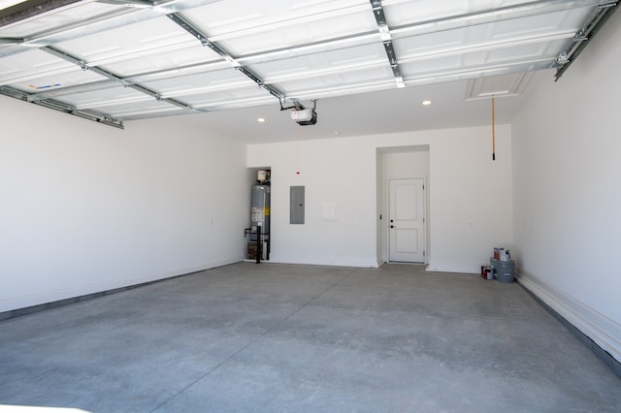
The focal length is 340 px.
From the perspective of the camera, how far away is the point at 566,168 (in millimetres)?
3820

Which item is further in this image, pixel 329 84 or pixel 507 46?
pixel 329 84

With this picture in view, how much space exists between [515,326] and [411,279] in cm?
268

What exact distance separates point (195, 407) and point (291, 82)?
3140 millimetres

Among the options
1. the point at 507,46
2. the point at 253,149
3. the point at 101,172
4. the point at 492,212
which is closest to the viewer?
the point at 507,46

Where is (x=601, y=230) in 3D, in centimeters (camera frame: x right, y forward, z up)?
(258, 302, -21)

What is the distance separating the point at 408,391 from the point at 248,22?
2904 millimetres

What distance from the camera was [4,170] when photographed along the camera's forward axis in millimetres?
3998

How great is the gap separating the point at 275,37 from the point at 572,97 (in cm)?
319

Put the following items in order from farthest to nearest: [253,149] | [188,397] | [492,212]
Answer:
[253,149]
[492,212]
[188,397]

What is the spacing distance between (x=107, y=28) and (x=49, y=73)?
141 cm

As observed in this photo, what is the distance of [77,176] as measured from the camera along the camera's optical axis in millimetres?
4801

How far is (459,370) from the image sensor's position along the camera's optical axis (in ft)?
8.57

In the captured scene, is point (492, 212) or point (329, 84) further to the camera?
point (492, 212)

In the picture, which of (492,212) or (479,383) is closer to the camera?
(479,383)

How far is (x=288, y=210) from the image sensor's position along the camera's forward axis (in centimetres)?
851

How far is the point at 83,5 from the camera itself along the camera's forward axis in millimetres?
2311

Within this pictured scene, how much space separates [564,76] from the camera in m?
3.85

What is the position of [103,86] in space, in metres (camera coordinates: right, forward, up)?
(-2.27, 3.73, 1.31)

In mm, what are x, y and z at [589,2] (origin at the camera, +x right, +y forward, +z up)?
(1855, 2262, 1358)

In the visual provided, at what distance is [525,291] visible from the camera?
530 centimetres

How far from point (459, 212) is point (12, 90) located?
7.42 metres

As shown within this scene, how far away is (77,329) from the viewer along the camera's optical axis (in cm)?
360
